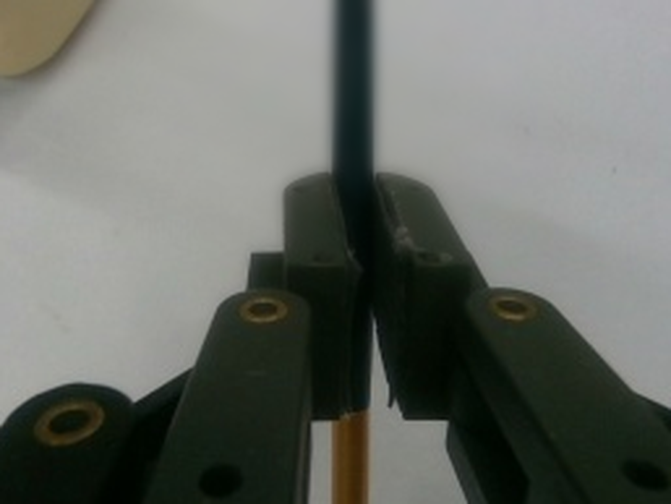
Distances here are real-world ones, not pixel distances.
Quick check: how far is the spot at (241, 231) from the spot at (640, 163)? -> 0.144 meters.
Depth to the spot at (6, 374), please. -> 0.168 meters.
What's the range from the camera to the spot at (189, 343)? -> 0.174 meters.
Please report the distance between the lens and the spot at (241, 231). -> 0.190 meters.
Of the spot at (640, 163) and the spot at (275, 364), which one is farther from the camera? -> The spot at (640, 163).
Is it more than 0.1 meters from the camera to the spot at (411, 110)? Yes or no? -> Yes.
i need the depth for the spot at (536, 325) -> 0.072 meters.
